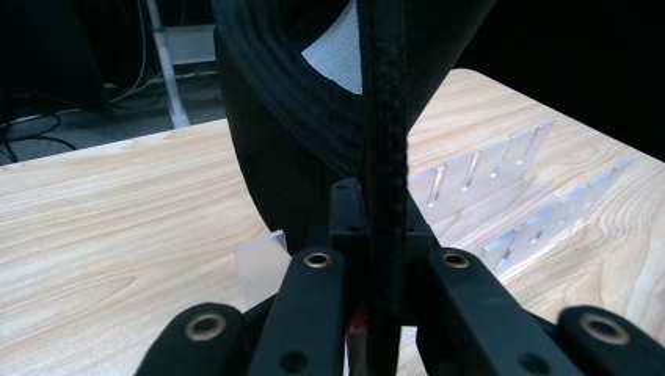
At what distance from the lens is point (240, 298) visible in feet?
1.02

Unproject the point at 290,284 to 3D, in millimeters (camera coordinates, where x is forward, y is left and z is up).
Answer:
(66, 8, -19)

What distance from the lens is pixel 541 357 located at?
1.95 inches

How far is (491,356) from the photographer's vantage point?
0.05m

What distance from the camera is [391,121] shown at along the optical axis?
0.06 metres

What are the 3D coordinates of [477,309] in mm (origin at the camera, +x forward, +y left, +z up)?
(60, -26, -21)

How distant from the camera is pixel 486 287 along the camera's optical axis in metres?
0.07

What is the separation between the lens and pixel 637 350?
5.2 cm

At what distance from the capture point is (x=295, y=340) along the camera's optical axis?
0.173ft

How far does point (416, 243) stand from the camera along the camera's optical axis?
0.263 ft

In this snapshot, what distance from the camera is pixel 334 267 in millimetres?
71

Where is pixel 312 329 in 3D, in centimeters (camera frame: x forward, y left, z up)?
(5.5, 0.3, -2.3)

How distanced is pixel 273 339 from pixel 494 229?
1.312 ft
